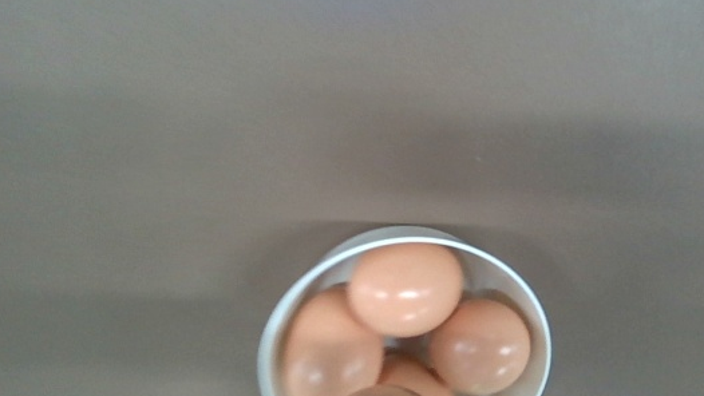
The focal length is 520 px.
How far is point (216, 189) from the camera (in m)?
0.220
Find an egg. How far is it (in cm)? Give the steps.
Location: (406, 285)
Opposite edges: (348, 290), (461, 290)
Size in pixels = 461 - 348 = 113 px
True size ≈ 4.5 cm
Distance from the camera = focal length · true size / size in pixels = 520 · 4.5 / 113 = 20.7 cm
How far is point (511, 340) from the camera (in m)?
0.214
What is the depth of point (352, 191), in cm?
22.7
